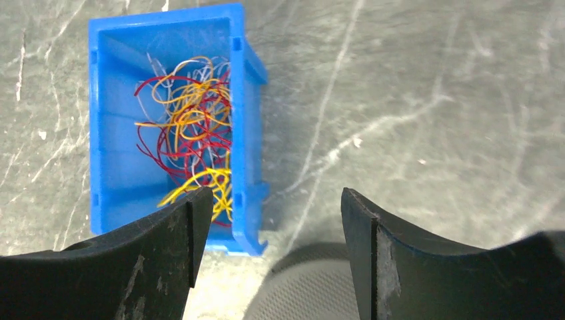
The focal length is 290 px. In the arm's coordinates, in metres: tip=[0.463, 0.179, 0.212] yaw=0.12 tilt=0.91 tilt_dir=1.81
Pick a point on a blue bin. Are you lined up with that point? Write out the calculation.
Blue bin: pixel (177, 35)
Going straight down, the gripper lands at: (309, 178)
Error right in the image ≈ -0.123 m
Error up in the image ≈ 0.144 m
Image right, in the arm's axes = (cos(yaw), sin(yaw)) = (cos(0.12), sin(0.12)) = (0.993, 0.120)
Image up, in the arm's axes = (-sin(yaw), cos(yaw)) = (-0.120, 0.993)
Move = error right · image right + error up · image up = -0.123 · (0.993, 0.120) + 0.144 · (-0.120, 0.993) = (-0.139, 0.128) m
New position = tip + move = (0.463, 0.179) + (-0.139, 0.128) = (0.324, 0.307) m
Distance to move = √((-0.139)² + 0.128²) = 0.189 m
Lined up (within 0.02 m)? 0.189 ≥ 0.02, so no
